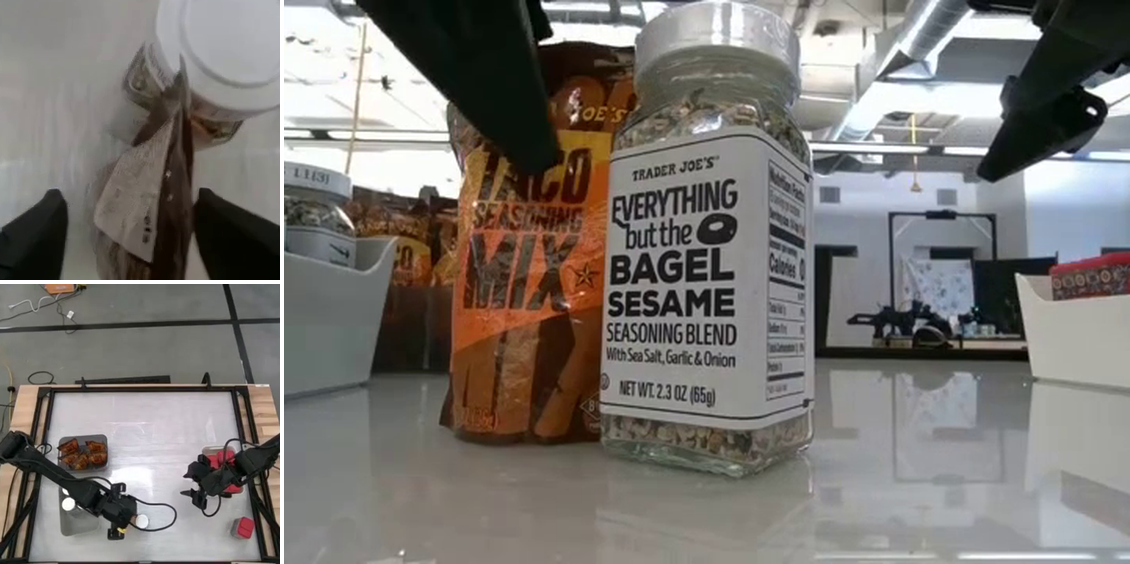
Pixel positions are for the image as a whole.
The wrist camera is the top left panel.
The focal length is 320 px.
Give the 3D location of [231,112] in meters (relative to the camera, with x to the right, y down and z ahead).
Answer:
(0.023, -0.007, 0.086)

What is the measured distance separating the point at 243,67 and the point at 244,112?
0.011m

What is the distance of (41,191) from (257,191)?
0.128 metres

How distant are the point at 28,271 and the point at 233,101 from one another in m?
0.062

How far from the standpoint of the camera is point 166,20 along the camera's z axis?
86 millimetres

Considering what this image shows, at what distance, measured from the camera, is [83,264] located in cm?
17.4

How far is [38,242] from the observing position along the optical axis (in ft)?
0.223

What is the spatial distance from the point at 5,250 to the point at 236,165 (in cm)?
16.3

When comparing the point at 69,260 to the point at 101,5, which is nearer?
the point at 69,260

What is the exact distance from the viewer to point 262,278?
0.070 metres

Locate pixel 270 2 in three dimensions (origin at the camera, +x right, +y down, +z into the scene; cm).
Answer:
(3.4, -3.6, 9.0)

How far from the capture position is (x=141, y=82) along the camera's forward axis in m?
0.109

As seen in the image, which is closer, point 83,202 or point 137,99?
point 137,99

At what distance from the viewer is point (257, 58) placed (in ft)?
0.280

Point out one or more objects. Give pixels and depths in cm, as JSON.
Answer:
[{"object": "jar lid", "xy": [239, 30], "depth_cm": 8.6}]

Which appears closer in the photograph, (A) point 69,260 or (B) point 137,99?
(B) point 137,99

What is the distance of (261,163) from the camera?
0.204 meters

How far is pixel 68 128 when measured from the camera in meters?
0.182
